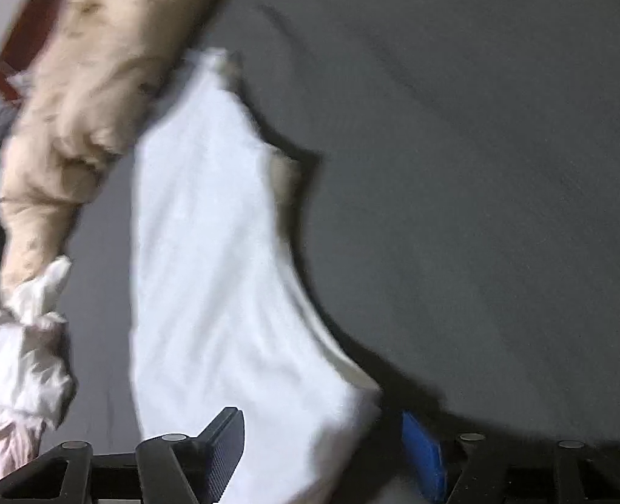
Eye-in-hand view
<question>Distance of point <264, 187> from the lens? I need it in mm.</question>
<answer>275 millimetres.</answer>
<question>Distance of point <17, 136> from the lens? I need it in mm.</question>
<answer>800 millimetres.</answer>
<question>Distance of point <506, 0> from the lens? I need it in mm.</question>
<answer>214 millimetres.</answer>
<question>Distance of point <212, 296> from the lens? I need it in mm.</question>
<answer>297 millimetres.</answer>
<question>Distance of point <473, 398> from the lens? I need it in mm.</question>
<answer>148 millimetres.</answer>
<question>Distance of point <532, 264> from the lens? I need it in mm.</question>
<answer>153 millimetres.</answer>
